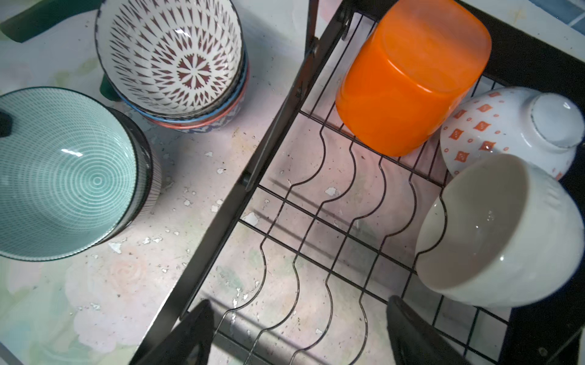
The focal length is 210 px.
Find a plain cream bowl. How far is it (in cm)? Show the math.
Location: (506, 255)
Edge pixels: (481, 305), (534, 165)
Apparent size = √((534 − 481)² + (305 − 165)²) = 150 px
True size ≈ 9.2 cm
Distance from the camera = focal length × true size / apparent size = 210 × 9.2 / 150 = 12.9 cm
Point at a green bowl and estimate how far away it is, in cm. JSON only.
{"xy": [68, 164], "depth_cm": 17.6}
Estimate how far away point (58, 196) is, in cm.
17.2
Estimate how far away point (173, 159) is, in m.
0.236
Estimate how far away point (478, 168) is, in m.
0.176
